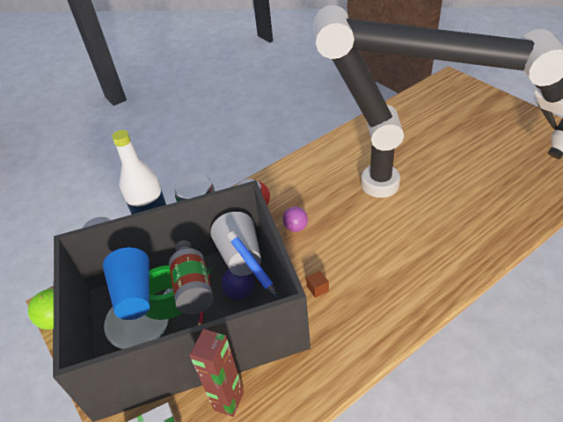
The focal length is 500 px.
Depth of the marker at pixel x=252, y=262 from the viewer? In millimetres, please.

907 millimeters.

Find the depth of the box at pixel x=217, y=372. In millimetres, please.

736 millimeters.

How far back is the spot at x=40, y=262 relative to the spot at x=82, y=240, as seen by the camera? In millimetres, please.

1170 millimeters.

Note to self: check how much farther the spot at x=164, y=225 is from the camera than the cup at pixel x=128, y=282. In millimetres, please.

156 millimeters.

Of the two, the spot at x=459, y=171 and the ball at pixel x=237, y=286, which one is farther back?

The spot at x=459, y=171.

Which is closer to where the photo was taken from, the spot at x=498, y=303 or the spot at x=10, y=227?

The spot at x=498, y=303.

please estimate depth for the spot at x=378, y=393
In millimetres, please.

1617 millimeters.

